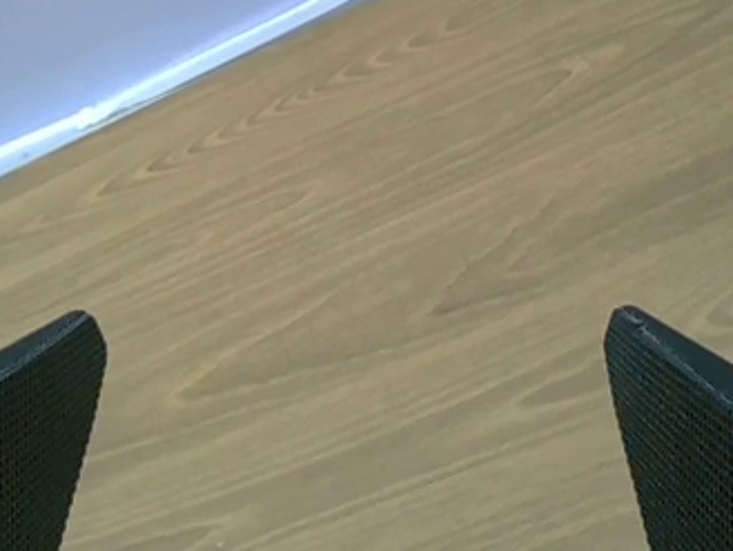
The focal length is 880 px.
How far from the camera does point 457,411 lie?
368 mm

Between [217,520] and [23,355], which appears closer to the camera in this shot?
[23,355]

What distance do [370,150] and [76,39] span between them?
0.241 m

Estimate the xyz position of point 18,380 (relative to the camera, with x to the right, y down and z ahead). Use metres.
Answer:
(-0.047, 0.014, 0.120)

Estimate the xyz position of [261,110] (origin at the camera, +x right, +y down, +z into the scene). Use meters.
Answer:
(-0.064, -0.100, 0.528)

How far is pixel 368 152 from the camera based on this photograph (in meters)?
0.471

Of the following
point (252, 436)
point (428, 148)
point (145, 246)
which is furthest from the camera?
point (145, 246)

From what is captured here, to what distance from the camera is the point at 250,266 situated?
0.461 m

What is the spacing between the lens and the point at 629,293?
0.362m

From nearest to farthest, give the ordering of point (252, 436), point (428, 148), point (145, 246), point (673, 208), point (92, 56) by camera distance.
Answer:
point (673, 208), point (252, 436), point (428, 148), point (145, 246), point (92, 56)

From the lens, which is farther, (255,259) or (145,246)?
(145,246)

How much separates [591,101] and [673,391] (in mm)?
332

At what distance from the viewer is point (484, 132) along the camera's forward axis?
1.455ft

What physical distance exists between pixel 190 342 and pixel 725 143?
0.898 ft

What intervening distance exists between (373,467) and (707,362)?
26.6 centimetres

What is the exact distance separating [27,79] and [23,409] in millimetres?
534

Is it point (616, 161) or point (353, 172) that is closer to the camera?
point (616, 161)

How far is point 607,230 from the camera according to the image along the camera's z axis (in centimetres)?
38.3

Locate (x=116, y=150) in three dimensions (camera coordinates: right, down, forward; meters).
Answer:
(-0.163, -0.082, 0.569)

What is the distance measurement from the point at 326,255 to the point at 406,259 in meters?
0.046

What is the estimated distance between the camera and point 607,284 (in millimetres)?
369

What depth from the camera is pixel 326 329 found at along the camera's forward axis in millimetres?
418

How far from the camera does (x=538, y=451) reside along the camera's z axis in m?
0.344
